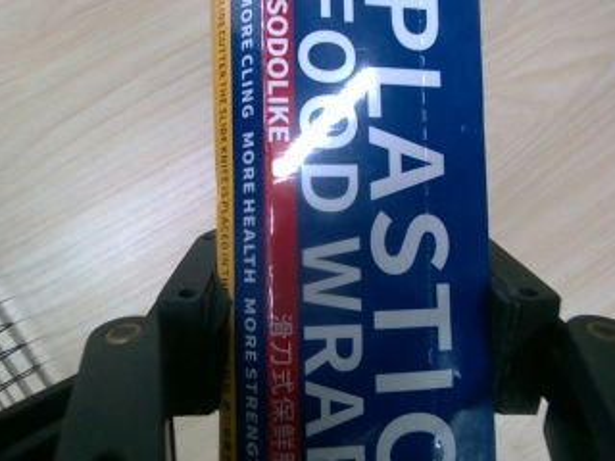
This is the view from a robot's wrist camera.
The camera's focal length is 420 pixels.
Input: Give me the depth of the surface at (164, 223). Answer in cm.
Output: 22.6 cm
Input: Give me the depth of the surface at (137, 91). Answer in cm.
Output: 22.4 cm
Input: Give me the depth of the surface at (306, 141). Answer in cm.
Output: 6.5 cm
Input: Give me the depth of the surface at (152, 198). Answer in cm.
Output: 22.5 cm
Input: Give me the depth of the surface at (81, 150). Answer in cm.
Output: 21.9 cm
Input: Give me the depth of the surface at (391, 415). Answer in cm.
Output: 6.5 cm
